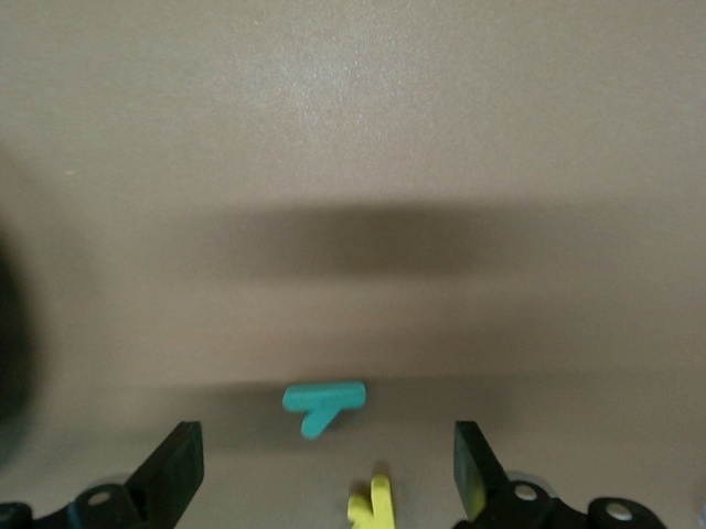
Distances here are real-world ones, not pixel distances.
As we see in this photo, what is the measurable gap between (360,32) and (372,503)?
197 millimetres

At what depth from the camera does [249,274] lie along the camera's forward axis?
0.175 metres

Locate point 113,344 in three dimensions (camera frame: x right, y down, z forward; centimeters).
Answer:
(-10.6, 3.3, 18.4)

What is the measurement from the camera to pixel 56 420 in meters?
0.194

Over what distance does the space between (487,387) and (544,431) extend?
3.5cm

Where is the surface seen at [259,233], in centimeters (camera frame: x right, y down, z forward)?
(-3.9, -1.4, 17.1)

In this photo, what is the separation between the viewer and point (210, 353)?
0.184 metres

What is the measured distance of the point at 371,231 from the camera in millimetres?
169

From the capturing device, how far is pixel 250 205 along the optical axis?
0.168m

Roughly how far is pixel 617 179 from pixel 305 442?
0.558 feet

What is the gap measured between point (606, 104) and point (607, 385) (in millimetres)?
115

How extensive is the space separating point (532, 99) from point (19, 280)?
0.218 m

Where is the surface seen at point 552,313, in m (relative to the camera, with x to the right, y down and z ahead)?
(0.081, 0.018, 0.175)

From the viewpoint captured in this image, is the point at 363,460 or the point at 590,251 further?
the point at 363,460

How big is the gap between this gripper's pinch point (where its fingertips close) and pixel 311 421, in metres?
0.021

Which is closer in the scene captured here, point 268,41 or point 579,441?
point 268,41

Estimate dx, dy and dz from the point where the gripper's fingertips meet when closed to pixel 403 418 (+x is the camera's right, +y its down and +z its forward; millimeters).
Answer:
(31, 4, 25)

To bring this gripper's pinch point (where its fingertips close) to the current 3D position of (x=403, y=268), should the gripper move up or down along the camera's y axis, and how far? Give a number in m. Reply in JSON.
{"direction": "up", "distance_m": 0.063}

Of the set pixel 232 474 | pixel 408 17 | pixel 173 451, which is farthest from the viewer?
pixel 232 474

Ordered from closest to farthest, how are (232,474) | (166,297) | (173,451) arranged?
(173,451), (166,297), (232,474)

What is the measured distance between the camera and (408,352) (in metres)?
0.181

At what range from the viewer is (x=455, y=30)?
151mm

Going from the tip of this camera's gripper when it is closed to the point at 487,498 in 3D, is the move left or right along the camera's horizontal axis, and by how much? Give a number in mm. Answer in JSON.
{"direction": "right", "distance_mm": 45}

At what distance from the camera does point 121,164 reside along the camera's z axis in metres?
0.166

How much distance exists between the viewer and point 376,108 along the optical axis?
15.8 cm

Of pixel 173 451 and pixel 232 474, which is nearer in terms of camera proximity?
pixel 173 451

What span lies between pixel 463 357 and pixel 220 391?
0.107 meters
